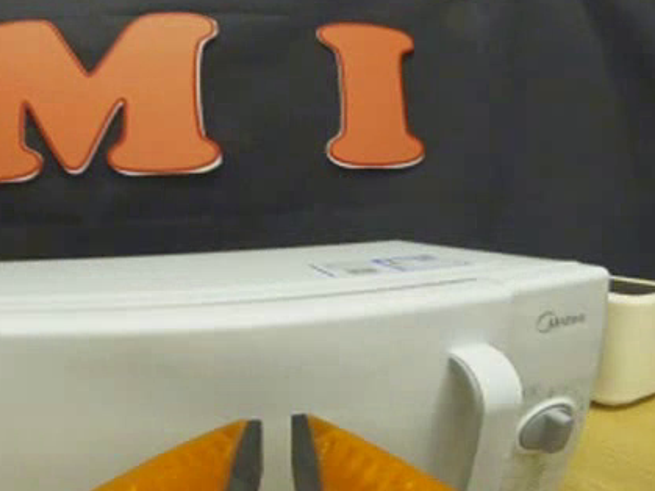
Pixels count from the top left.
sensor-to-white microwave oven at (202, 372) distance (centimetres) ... 19.7
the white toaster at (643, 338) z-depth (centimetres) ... 39.9
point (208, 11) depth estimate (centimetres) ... 67.6
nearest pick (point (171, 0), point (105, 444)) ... point (105, 444)
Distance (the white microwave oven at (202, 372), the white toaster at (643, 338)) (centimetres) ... 40.9
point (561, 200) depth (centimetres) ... 70.0
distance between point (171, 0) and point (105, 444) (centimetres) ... 72.6
